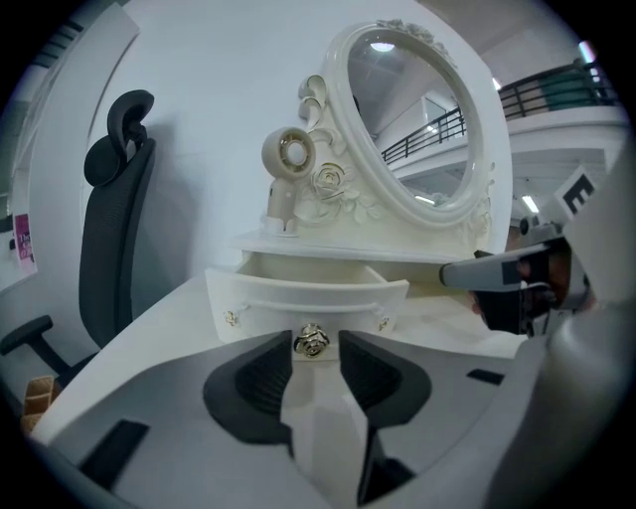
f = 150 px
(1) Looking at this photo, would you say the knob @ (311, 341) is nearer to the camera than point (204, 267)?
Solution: Yes.
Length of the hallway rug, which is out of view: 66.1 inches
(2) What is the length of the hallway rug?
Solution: The hallway rug is 66.1 inches long.
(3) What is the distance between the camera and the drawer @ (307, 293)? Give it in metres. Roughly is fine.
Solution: 0.10 m.
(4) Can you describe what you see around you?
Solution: A white dressing table with an ornate oval mirror and carved flowers stands in front of my gripper, with a small cream fan-like device on top. A black office chair is to the left, and part of another robotic-looking device is on the right. The mirror reflects a railing and ceiling lights.
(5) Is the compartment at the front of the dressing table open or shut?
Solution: Pulled open
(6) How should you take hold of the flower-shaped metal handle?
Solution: Close both jaws gently around its sides
